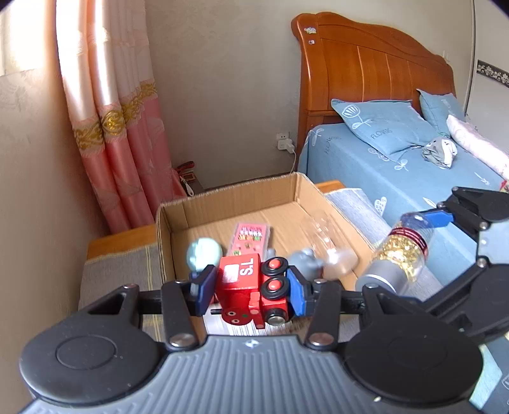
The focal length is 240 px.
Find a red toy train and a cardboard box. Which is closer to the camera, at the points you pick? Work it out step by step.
Red toy train: pixel (251, 289), depth ~ 12.7 cm
Cardboard box: pixel (282, 202), depth ~ 44.3 cm
Depths: 12.7 < 44.3
Closer: red toy train
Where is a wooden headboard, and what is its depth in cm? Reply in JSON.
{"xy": [350, 60], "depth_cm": 100.2}
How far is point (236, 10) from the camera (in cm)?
81.4
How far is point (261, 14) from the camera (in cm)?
85.8
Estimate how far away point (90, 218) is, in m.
0.46
